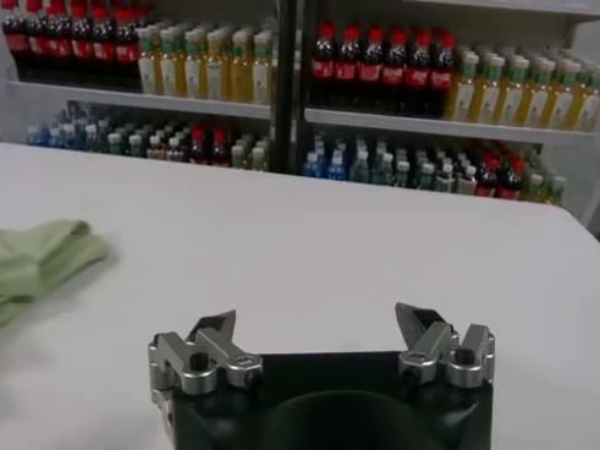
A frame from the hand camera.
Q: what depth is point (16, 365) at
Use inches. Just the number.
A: 11.4
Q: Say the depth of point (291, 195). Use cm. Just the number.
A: 55.2
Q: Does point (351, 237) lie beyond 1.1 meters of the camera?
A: Nope.
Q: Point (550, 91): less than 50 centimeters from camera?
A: Nope.
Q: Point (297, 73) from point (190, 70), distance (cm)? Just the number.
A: 35.8
